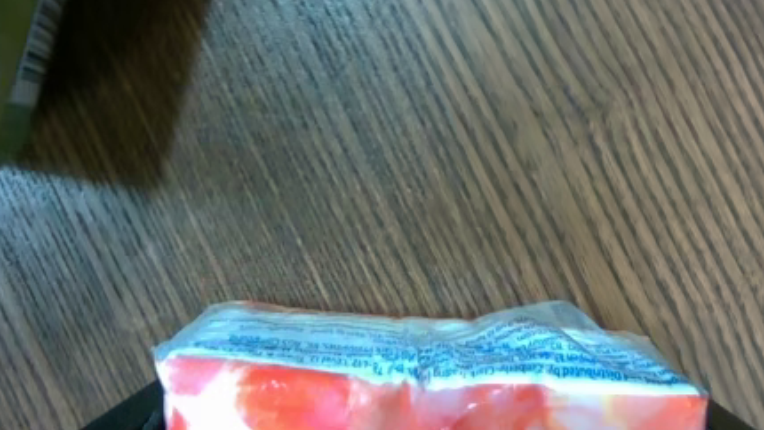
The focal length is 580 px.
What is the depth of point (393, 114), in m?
0.100
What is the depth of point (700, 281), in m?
0.100
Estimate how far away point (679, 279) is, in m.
0.100
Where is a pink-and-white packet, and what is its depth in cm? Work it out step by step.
Pixel: (429, 402)
Opposite edges: (164, 399), (706, 399)
Span in the image = 706 - 164 = 542 px
Actual span ≈ 6.6 cm
Depth = focal length · actual span / span in the image = 580 · 6.6 / 542 = 7.1 cm
